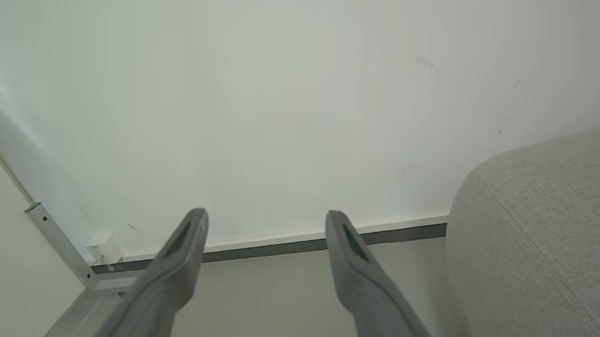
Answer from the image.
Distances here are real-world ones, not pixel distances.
Q: How far is the point at <392, 149> to the point at <465, 162>?
A: Looks like 15.9 cm.
Q: At what distance from the camera does the point at <465, 162> appear?
A: I'd say 70.1 cm.
Q: what is distance of the point at <466, 124> to the camera
A: About 66.6 cm.
Q: From this vantage point, how far off is the point at <88, 25>?
A: It's 65.6 cm away.
Q: So how far away from us is the point at <572, 51> in this picture?
A: Depth: 58.5 cm.
